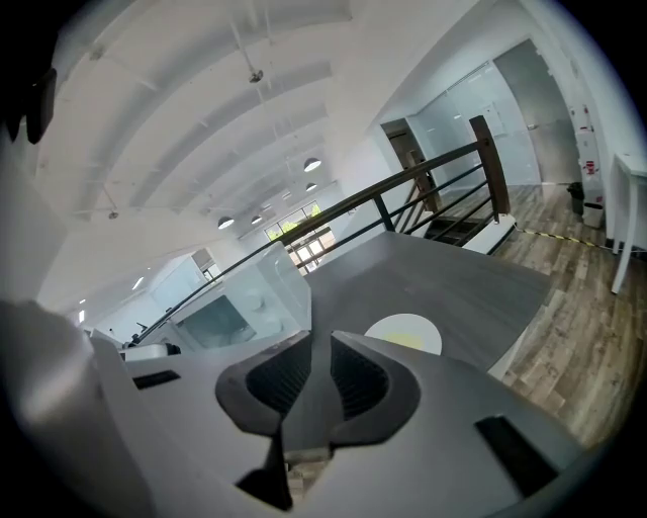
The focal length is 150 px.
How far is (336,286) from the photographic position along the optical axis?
0.611m

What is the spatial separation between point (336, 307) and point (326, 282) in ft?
0.691

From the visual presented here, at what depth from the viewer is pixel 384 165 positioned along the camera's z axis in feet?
10.972

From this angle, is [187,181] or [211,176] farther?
[211,176]

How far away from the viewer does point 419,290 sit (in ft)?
1.167

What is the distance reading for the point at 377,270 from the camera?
55.6cm

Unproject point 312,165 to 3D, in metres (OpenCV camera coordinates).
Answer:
(-0.251, -2.685, 4.023)

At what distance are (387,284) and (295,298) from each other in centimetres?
28.4

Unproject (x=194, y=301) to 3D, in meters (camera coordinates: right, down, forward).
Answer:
(-0.365, 0.126, 0.356)

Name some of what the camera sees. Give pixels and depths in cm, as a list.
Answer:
- plate [404,331]: 27.8 cm
- dark railing [402,180]: 94.9 cm

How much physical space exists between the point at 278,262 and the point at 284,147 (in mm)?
5485

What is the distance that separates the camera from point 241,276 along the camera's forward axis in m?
0.314

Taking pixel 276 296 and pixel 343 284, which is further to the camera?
pixel 343 284

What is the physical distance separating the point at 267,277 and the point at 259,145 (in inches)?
199.76

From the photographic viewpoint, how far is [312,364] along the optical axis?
31.7 centimetres

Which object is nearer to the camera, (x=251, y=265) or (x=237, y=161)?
(x=251, y=265)

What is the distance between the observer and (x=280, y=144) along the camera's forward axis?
411.9cm

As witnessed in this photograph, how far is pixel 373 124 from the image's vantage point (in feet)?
8.858
